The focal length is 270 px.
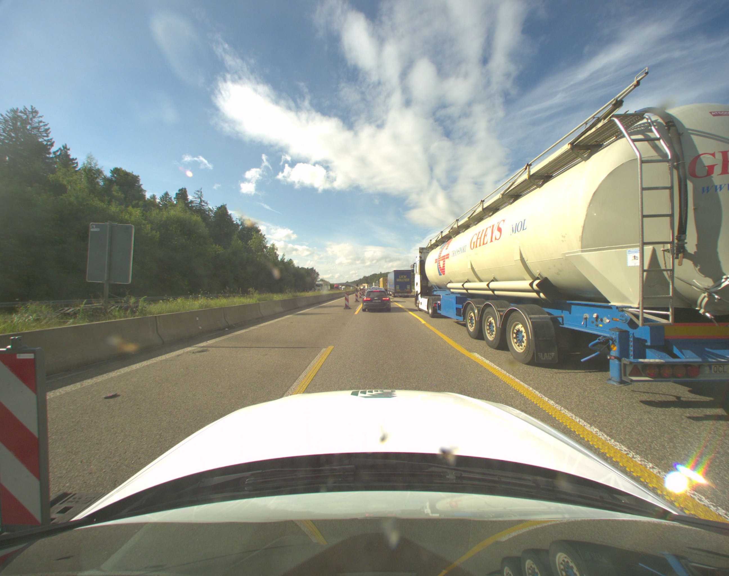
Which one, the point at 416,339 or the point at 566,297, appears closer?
the point at 566,297

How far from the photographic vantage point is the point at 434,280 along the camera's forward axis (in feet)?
43.4

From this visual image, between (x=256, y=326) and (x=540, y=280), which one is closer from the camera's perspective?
(x=540, y=280)

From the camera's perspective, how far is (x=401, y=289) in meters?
39.4

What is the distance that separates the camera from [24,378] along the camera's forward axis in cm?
467

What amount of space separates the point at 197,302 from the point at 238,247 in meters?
53.4

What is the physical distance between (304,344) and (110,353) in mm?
4326

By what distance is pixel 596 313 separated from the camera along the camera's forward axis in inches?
168

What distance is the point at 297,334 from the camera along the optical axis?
356 inches

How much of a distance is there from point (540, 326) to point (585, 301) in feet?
3.93

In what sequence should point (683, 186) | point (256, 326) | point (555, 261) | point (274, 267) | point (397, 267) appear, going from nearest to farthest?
point (683, 186), point (555, 261), point (256, 326), point (397, 267), point (274, 267)

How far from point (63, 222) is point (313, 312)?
27.9m

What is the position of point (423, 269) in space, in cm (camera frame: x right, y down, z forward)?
(328, -98, 1648)

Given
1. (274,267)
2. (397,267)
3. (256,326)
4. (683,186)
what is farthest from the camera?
(274,267)

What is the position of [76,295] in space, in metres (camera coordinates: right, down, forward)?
(-27.64, 0.87, 25.75)

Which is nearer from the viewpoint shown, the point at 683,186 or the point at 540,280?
the point at 683,186

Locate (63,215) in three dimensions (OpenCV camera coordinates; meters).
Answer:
(-29.16, -6.63, 25.96)

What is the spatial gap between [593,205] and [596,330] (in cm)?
197

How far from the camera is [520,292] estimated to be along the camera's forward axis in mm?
5672

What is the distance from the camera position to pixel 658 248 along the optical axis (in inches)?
109

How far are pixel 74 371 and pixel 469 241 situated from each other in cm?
951

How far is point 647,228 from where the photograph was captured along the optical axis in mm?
3185

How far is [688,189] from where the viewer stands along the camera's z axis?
2941 millimetres
